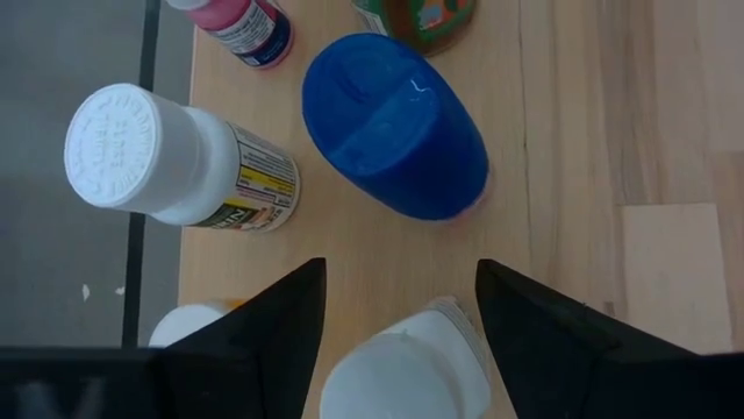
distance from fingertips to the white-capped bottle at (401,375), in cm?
2.6 centimetres

